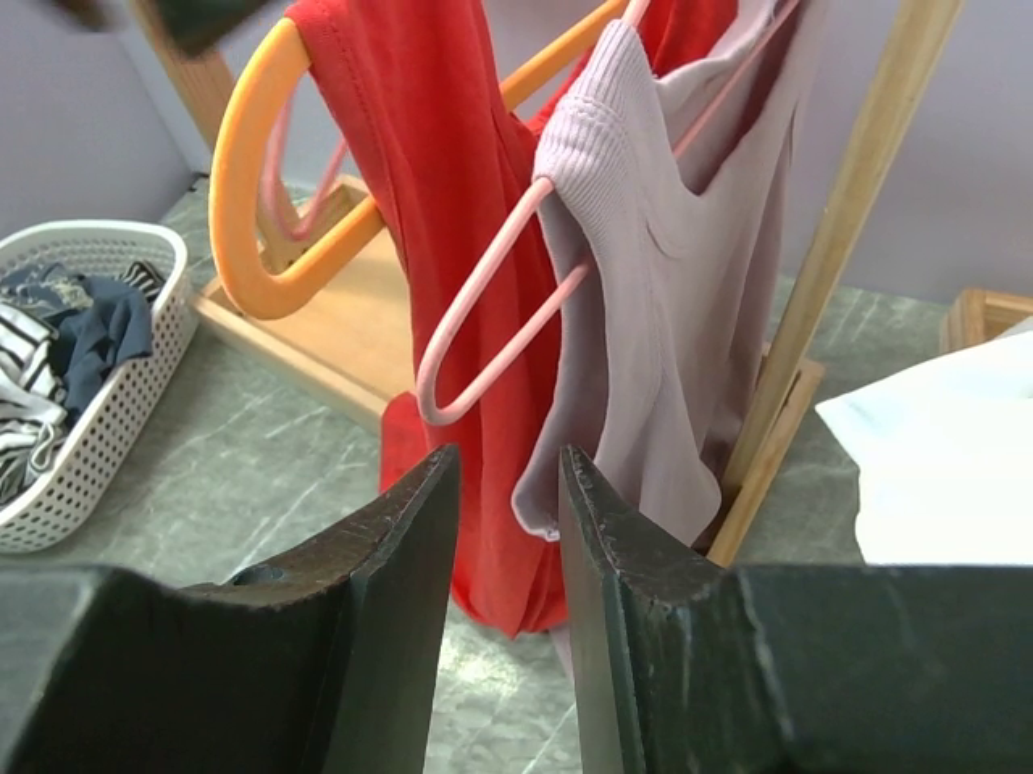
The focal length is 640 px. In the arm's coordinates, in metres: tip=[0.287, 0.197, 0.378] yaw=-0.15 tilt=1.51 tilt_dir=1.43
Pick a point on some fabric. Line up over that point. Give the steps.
Fabric: pixel (938, 434)
Going straight down, the gripper lands at: (576, 716)
Error right in the picture ≈ 0.122 m
Error up in the picture ≈ 0.025 m
Picture right, in the arm's axes = (cos(yaw), sin(yaw)) = (cos(-0.15), sin(-0.15)) = (0.989, -0.149)
Picture up, in the arm's axes = (-sin(yaw), cos(yaw)) = (0.149, 0.989)
Move = error right × picture right + error up × picture up = 0.122 × (0.989, -0.149) + 0.025 × (0.149, 0.989) = (0.124, 0.007) m
Goal = tip + move = (0.287, 0.197) + (0.124, 0.007) = (0.411, 0.204) m
Distance to move = √(0.124² + 0.007²) = 0.124 m
Lined up before the move (within 0.02 m)? 0.124 ≥ 0.02, so no
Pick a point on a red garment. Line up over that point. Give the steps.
Red garment: pixel (404, 68)
Going straight down, the gripper lands at: (576, 716)
Error right in the picture ≈ -0.025 m
Error up in the picture ≈ 0.099 m
Picture right, in the arm's axes = (cos(yaw), sin(yaw)) = (cos(-0.15), sin(-0.15)) = (0.989, -0.149)
Picture up, in the arm's axes = (-sin(yaw), cos(yaw)) = (0.149, 0.989)
Move = error right × picture right + error up × picture up = -0.025 × (0.989, -0.149) + 0.099 × (0.149, 0.989) = (-0.010, 0.102) m
Goal = tip + move = (0.287, 0.197) + (-0.010, 0.102) = (0.277, 0.299) m
Distance to move = √((-0.010)² + 0.102²) = 0.102 m
Lined up before the move (within 0.02 m)? 0.102 ≥ 0.02, so no
